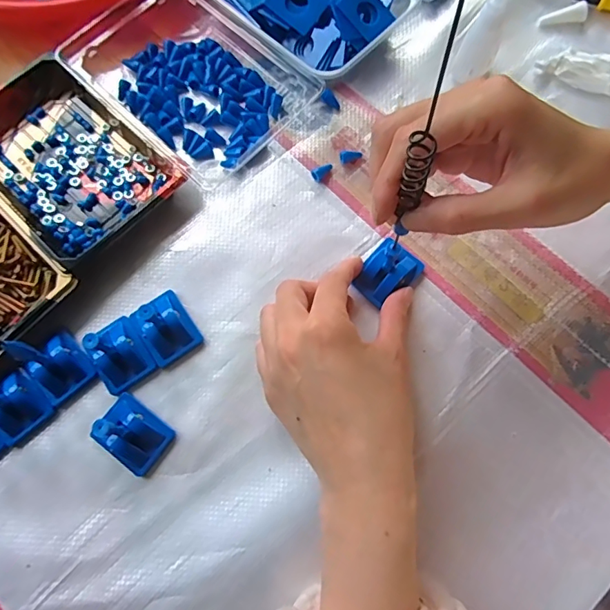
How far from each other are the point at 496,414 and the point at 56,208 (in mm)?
338

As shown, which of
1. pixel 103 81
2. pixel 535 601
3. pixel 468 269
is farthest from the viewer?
pixel 103 81

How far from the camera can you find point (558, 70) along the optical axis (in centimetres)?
36.9

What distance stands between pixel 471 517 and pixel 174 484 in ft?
0.60

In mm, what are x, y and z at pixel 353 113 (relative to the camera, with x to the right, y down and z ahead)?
(38, -149, 377)

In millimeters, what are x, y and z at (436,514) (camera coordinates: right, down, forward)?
(78, 124, 291)

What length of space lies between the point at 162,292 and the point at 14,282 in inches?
4.05

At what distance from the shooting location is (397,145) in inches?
9.15

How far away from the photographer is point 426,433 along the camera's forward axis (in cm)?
30.4

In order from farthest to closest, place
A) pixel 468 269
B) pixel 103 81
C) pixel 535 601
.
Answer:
pixel 103 81 → pixel 468 269 → pixel 535 601

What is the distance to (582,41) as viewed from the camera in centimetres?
38.2

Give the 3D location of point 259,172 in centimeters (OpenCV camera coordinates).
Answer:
(-3.4, -10.0, 37.0)

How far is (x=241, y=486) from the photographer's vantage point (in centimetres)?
30.7

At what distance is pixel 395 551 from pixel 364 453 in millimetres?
47

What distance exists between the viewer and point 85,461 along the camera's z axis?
32.0cm

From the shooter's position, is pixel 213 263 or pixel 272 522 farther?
pixel 213 263

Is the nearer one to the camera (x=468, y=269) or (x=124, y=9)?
(x=468, y=269)

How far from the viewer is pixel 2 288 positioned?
350mm

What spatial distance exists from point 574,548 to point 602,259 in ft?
0.61

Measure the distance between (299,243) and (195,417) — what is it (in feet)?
0.45

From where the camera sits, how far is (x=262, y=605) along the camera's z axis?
0.935 feet

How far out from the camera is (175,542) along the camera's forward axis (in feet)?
0.98

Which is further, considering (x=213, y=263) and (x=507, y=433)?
(x=213, y=263)
